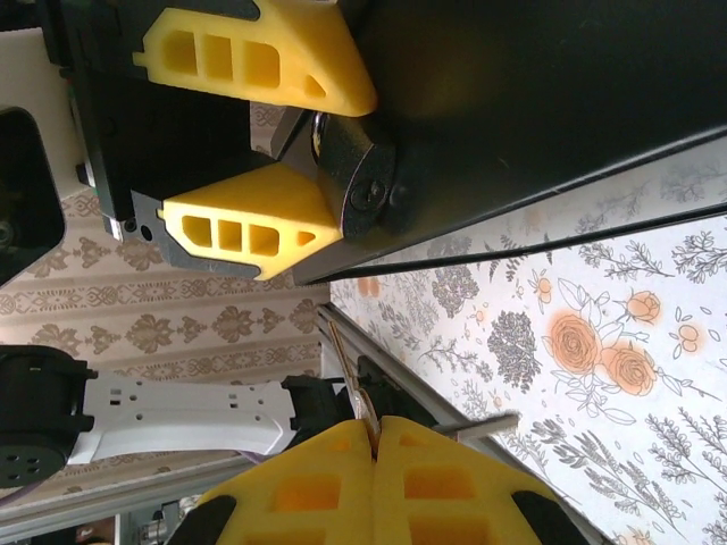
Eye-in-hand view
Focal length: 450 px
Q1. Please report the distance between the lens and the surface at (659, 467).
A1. approx. 24.1 centimeters

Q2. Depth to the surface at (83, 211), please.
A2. approx. 66.0 centimeters

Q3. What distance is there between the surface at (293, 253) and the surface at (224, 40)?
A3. approx. 6.4 centimeters

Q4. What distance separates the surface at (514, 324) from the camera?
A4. approx. 34.1 centimeters

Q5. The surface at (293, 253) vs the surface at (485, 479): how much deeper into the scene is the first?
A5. approx. 7.9 centimeters

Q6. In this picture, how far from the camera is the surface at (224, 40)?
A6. approx. 11.8 centimeters

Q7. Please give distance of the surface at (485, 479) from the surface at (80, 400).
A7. approx. 39.4 centimeters

